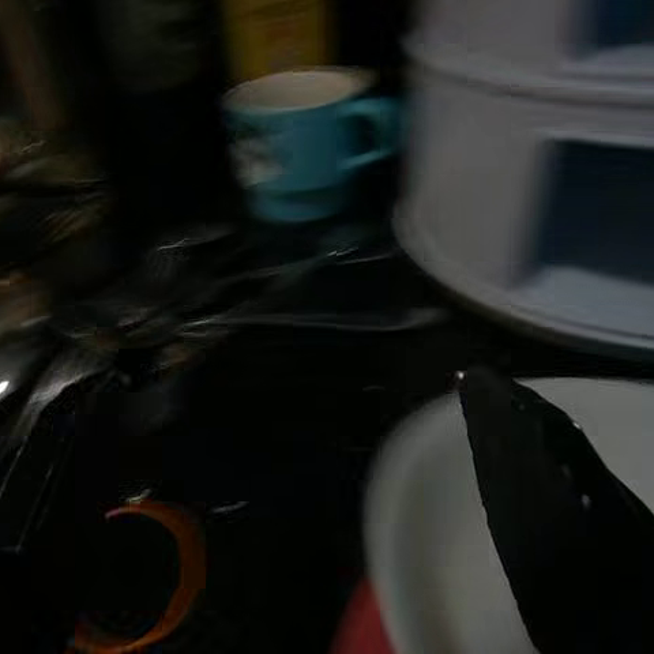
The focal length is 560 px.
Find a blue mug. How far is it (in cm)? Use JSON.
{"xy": [296, 145], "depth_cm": 34.7}
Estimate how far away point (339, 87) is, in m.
0.362
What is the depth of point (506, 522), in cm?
8.4
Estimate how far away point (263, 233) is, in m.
0.367
